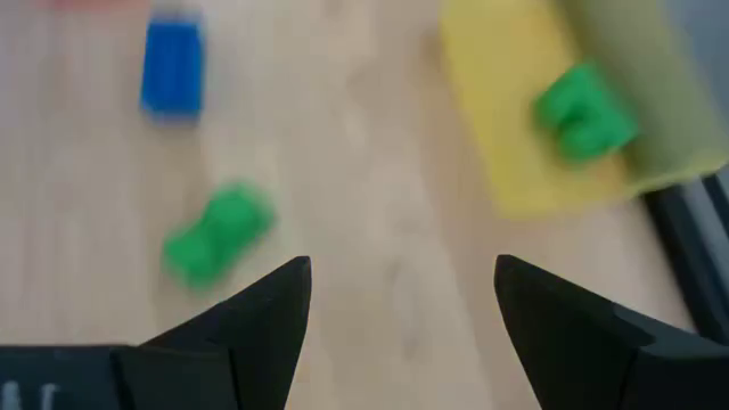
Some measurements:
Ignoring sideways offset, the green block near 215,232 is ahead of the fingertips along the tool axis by 8.9 cm.
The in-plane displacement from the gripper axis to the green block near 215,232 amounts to 9.4 cm left and 2.9 cm down.
